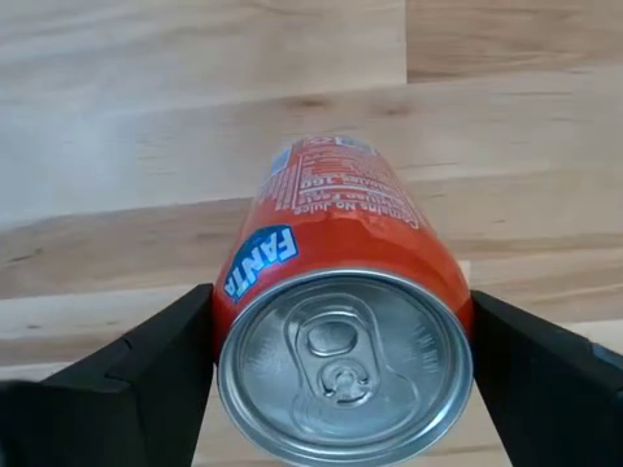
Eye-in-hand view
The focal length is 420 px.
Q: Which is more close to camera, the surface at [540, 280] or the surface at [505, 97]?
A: That's the surface at [505, 97].
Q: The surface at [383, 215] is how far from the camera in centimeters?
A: Its depth is about 9.1 cm.
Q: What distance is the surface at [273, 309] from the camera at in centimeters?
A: Estimated at 8.2 cm.
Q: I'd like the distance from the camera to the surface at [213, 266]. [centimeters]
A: Roughly 21.2 cm.
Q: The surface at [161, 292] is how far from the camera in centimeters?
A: It's roughly 21.8 cm from the lens.
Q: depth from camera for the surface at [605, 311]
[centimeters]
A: Roughly 22.6 cm.
